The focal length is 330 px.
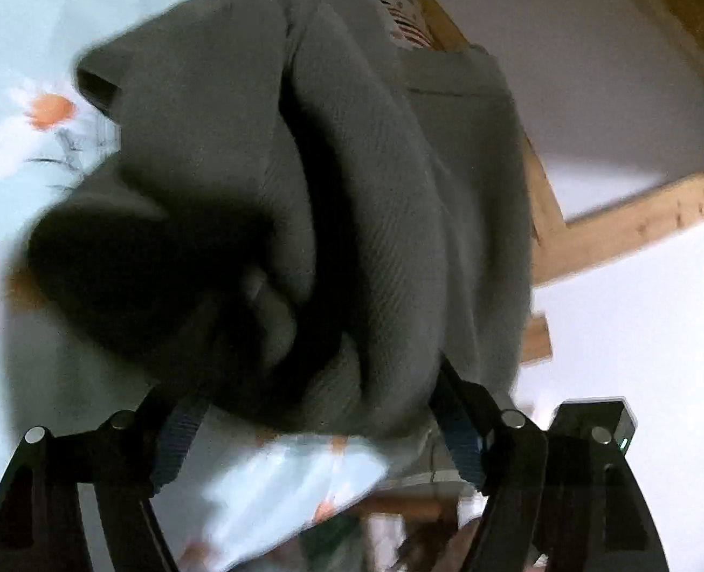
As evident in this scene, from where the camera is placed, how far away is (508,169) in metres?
0.20

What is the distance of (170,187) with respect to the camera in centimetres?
6.9

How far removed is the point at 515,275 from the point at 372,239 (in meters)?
0.14

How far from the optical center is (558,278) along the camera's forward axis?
595mm

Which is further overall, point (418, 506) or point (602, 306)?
point (602, 306)

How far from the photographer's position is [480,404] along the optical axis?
84 millimetres

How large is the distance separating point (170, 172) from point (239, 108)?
0.02 meters

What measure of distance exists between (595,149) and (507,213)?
0.61m

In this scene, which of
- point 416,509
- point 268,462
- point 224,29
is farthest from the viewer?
point 416,509

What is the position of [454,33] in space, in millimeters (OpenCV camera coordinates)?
(298, -677, 681)

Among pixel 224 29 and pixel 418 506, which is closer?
pixel 224 29

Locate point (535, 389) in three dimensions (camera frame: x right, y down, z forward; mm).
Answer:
(406, 229, 630)

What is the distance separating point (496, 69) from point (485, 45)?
0.67 metres

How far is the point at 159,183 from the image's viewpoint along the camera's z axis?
2.68 inches

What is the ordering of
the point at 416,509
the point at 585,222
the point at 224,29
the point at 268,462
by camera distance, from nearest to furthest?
the point at 224,29
the point at 268,462
the point at 416,509
the point at 585,222

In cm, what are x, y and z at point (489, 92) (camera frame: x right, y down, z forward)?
(11.0, -14.6, 21.0)

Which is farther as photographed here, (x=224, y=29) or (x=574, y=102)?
(x=574, y=102)

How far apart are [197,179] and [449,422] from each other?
0.09m

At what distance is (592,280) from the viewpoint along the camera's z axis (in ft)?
1.89

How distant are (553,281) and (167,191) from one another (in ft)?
2.36

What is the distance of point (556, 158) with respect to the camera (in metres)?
0.58

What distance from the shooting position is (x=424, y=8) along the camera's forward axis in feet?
2.36

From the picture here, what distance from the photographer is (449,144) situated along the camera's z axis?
0.649 ft
